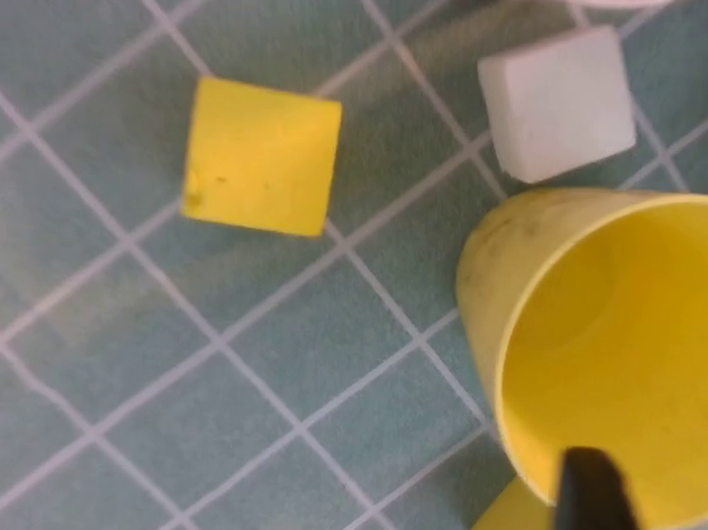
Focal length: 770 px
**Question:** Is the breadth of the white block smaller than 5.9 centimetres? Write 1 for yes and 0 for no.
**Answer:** 1

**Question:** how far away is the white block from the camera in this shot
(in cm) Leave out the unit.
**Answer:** 21.4

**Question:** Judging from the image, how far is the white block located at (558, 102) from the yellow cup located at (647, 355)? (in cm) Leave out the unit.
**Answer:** 7.6

